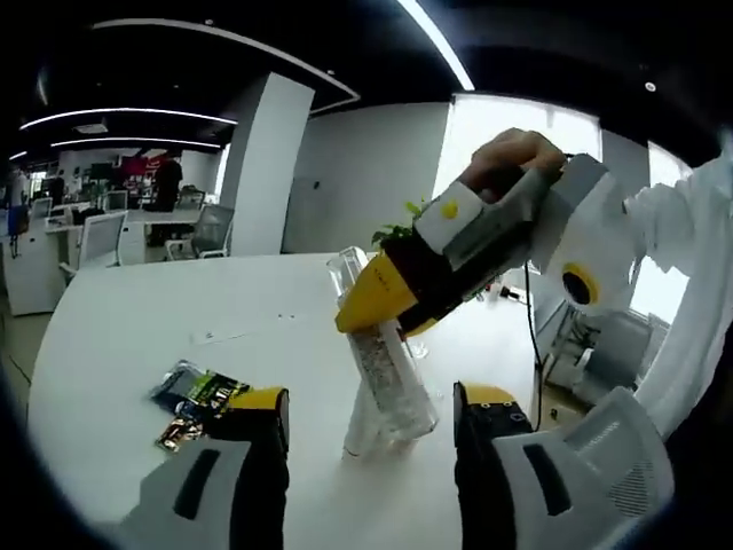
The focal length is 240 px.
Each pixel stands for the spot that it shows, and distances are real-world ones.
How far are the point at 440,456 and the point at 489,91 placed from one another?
10.196ft

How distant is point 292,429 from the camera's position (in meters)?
0.276

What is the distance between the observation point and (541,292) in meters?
1.900

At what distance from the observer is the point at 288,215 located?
12.416 feet

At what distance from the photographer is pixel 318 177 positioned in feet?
11.148

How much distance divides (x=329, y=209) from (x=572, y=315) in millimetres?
3205

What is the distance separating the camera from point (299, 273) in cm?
94.0

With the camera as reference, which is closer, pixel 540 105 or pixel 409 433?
pixel 409 433

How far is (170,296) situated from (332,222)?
289.5 cm

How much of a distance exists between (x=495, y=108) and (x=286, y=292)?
9.168ft

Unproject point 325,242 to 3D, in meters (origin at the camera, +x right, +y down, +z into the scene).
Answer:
(-0.649, -0.466, 3.384)

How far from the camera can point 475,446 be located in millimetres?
60

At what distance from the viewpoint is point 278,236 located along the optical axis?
3.000 meters

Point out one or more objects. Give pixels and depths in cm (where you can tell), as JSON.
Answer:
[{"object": "sachets", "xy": [195, 401], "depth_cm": 25.1}, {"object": "table", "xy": [138, 309]}, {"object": "bottle", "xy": [389, 384], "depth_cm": 11.3}]

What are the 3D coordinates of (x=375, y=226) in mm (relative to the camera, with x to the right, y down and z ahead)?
(42, -594, 2914)

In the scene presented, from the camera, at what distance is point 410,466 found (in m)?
0.248

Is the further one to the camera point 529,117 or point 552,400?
point 529,117

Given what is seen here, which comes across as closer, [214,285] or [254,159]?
[214,285]
